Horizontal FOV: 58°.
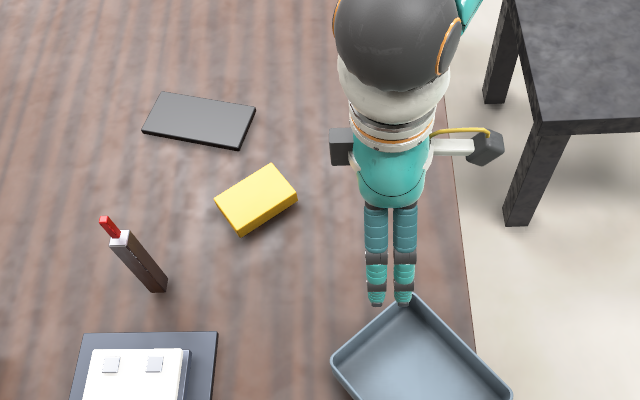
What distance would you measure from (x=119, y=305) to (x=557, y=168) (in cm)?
131.1

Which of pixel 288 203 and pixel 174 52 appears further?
pixel 174 52

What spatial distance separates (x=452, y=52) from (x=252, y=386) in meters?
0.45

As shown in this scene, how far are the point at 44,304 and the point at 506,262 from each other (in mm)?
1133

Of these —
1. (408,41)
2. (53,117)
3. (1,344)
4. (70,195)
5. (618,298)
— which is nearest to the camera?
(408,41)

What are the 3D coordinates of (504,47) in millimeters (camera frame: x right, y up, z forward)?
(495, 409, 1552)

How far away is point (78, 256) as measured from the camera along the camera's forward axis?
0.74m

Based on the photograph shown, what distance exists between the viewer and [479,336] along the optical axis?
140.1cm

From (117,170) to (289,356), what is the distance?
1.186 ft

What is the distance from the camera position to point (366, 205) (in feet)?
1.47

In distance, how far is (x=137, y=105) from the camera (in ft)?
2.82

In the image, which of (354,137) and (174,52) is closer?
(354,137)

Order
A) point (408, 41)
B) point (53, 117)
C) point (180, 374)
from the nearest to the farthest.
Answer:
point (408, 41), point (180, 374), point (53, 117)

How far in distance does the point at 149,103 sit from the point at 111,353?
15.20 inches

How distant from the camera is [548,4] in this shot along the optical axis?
50.39 inches

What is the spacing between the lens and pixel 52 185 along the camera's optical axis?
0.80 m

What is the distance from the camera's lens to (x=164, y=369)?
61.7 centimetres

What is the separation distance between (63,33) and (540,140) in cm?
93.2

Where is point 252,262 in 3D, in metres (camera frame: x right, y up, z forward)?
(-0.083, -0.077, 0.712)

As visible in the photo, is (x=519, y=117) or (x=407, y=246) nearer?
(x=407, y=246)

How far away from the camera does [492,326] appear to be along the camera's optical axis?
55.53 inches

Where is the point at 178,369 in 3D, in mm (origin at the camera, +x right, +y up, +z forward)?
(-151, -181, 616)

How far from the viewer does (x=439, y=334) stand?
0.64 metres
